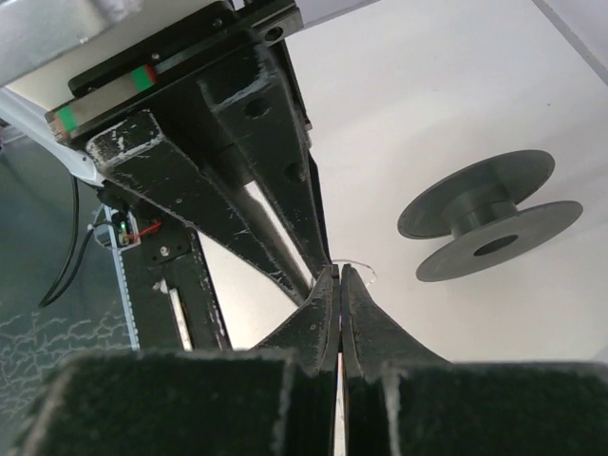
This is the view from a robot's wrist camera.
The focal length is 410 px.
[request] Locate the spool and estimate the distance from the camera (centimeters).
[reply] column 490, row 213, 42.2 cm
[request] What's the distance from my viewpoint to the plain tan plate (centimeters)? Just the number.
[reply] Plain tan plate not visible
